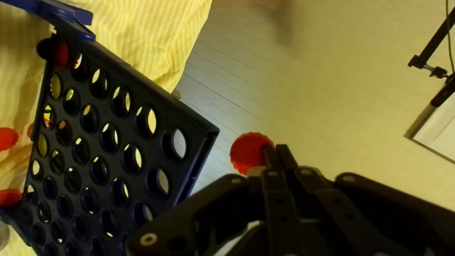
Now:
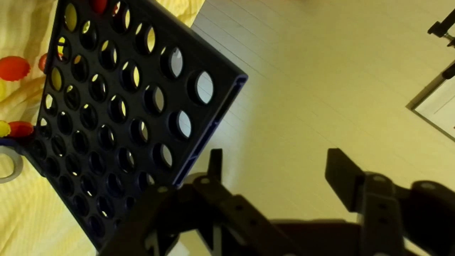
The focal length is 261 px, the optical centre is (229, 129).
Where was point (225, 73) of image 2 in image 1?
[196, 129]
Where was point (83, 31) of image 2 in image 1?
[66, 98]
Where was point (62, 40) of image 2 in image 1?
[48, 107]
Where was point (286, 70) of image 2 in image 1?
[280, 110]
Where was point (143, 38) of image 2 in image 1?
[122, 101]
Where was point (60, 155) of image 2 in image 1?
[46, 221]
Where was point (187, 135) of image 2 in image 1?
[166, 192]
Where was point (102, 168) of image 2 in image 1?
[86, 232]
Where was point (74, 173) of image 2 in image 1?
[59, 240]
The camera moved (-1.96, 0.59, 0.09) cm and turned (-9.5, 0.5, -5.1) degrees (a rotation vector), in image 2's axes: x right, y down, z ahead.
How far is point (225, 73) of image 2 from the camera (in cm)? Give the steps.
Match in image 1: (196, 129)
Lens distortion: small
Without the rotation = (196, 129) rotated by (9.5, -0.5, 5.1) degrees = (195, 82)
Parallax in x = 195 - 225 = -30 px
Pixels from centre = 195 - 229 = -34 px
Depth = (focal length × move right - pixels from centre × move ahead) / parallax = (261 × (-1.96) - (-34) × 0.09) / (-30) = (-511.56 - (-3.06)) / (-30) = -508.5 / (-30) = 16.9 cm
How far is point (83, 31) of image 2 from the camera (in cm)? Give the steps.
Match in image 1: (66, 98)
Lens distortion: small
Without the rotation = (66, 98) rotated by (9.5, -0.5, 5.1) degrees = (62, 37)
Parallax in x = 62 - 83 = -21 px
Pixels from centre = 62 - 229 = -167 px
Depth = (focal length × move right - pixels from centre × move ahead) / parallax = (261 × (-1.96) - (-167) × 0.09) / (-21) = (-511.56 - (-15.03)) / (-21) = -496.53 / (-21) = 23.6 cm
